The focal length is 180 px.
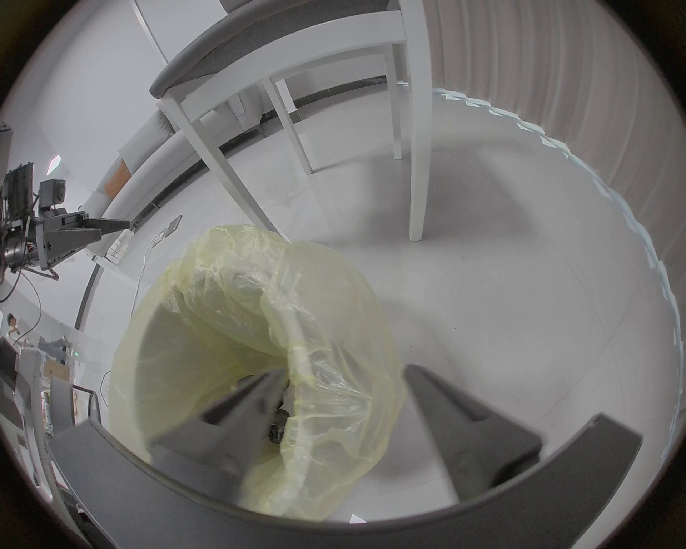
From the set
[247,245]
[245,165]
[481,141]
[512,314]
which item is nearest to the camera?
[247,245]

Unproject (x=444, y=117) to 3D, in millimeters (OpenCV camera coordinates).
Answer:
(529, -817, 704)

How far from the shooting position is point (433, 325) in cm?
29.9

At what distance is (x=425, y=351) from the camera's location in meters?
0.283

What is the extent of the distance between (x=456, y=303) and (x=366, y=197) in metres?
0.359

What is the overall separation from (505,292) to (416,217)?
0.753ft

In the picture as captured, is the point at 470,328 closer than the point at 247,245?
No

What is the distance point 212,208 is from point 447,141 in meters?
1.088

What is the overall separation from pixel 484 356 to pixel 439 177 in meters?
0.481

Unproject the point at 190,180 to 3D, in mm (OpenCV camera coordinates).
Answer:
(-1365, -845, 1261)

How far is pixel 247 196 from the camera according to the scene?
1.072 feet

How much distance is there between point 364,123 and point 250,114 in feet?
2.755

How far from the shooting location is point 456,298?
0.309m

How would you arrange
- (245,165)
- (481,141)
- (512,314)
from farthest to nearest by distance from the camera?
(245,165)
(481,141)
(512,314)

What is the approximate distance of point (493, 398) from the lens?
0.211 meters

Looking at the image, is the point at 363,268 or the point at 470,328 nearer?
the point at 470,328

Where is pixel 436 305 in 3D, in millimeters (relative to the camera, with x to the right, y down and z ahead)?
(171, 55, 314)

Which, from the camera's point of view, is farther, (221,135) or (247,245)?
(221,135)

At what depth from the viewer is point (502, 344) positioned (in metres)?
0.247

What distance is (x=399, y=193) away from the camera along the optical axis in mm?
475

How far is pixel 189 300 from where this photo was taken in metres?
0.150

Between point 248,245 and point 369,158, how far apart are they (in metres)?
0.637

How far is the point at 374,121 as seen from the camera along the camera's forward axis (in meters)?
0.807
